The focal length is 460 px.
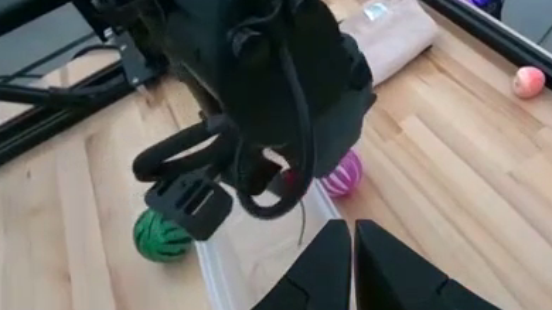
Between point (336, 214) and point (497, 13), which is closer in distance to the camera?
point (336, 214)

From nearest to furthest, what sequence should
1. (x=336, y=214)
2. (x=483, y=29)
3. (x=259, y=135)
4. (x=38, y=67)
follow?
(x=259, y=135)
(x=336, y=214)
(x=483, y=29)
(x=38, y=67)

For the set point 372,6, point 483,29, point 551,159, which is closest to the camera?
point 551,159

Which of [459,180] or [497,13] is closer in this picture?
[459,180]

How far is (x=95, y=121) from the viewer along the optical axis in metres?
0.716

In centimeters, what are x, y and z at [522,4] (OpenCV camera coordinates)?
(103.2, -62.7, 183.6)

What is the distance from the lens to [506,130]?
0.470 metres

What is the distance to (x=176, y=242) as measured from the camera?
0.467m

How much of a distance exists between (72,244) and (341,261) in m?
0.559

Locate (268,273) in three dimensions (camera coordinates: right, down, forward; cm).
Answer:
(-0.7, 11.8, 45.6)

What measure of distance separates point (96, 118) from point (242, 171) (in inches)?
19.75

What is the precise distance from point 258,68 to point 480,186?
0.336m

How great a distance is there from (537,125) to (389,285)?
0.469m

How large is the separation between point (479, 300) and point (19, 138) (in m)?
0.779

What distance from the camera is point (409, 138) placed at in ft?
1.657

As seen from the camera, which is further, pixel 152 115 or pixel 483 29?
pixel 152 115

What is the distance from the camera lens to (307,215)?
46.7 centimetres

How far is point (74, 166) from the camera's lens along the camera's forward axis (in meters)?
0.664

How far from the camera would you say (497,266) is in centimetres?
38.7

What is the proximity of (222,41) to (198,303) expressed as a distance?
0.349 meters

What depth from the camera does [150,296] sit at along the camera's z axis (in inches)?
19.18

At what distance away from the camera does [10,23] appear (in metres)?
0.980

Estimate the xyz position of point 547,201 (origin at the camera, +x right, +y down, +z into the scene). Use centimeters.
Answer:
(25.3, 4.4, 40.7)
